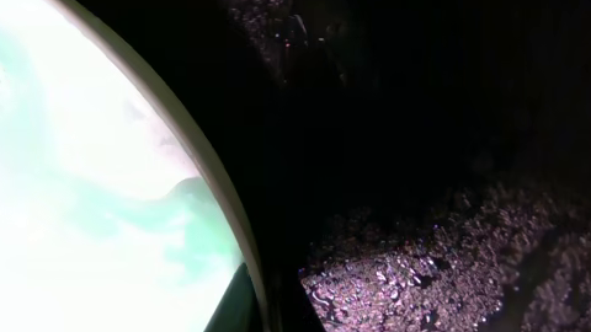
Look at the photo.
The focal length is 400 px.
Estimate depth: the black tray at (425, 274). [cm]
About 9.4 centimetres
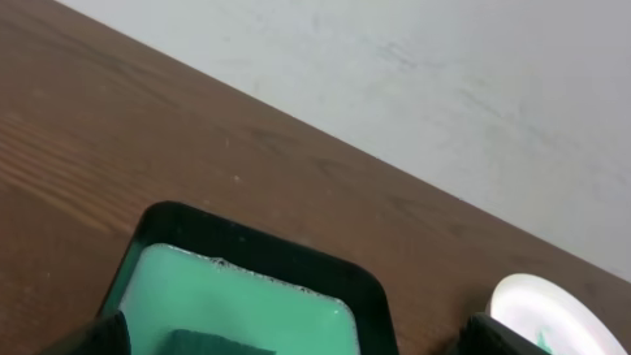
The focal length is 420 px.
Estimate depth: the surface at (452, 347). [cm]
About 36.2 centimetres
